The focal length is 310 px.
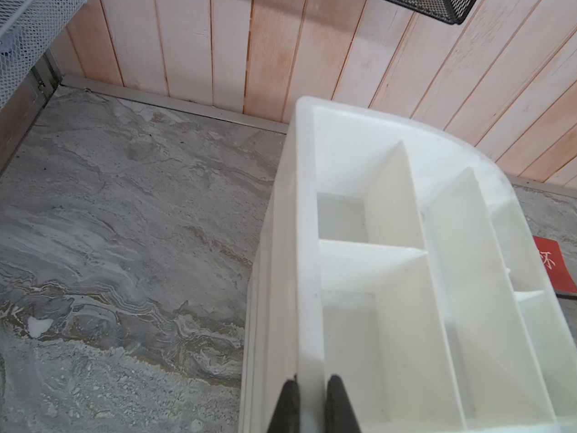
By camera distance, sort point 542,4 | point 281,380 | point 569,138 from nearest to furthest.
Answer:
point 281,380 → point 542,4 → point 569,138

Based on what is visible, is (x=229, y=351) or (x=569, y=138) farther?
(x=569, y=138)

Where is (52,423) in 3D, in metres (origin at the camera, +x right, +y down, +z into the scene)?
(-0.203, 0.168, 0.283)

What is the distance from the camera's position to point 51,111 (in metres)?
0.435

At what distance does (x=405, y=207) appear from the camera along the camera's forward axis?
164mm

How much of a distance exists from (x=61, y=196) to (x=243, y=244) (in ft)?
0.704

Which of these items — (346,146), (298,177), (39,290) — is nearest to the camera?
(298,177)

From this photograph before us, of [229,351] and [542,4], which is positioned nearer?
[229,351]

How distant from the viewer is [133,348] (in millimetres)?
319

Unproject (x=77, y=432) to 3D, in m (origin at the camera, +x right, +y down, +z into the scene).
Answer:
(-0.182, 0.176, 0.283)

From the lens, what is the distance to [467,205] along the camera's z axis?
182 millimetres

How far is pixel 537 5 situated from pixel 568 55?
0.096 metres

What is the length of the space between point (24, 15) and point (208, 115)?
8.89 inches

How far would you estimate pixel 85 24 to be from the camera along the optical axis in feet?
1.415

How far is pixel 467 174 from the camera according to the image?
0.597 feet

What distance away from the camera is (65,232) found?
362 millimetres

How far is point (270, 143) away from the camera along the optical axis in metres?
0.477

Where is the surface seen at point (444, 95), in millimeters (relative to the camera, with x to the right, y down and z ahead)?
(245, -177, 460)

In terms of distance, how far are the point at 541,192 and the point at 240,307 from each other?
0.587 metres

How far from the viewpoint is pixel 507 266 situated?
18.0cm

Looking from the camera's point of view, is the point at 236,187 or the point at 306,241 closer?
the point at 306,241

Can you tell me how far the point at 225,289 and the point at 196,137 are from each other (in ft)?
0.709

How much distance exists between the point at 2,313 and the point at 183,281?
161 mm
